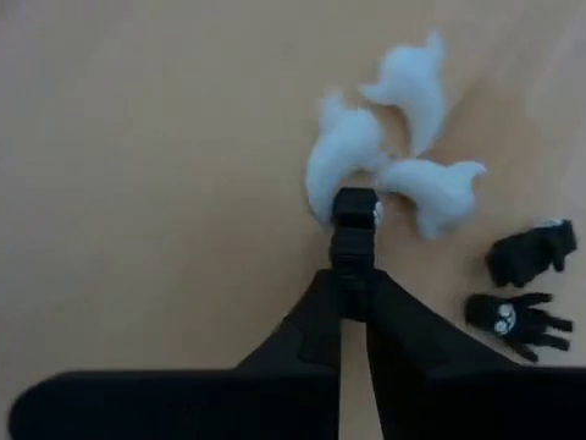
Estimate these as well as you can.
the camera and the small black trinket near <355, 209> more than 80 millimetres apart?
yes

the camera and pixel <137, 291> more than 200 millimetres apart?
no

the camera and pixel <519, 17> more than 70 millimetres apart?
yes

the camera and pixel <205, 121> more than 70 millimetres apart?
yes

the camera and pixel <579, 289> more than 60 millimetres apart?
yes

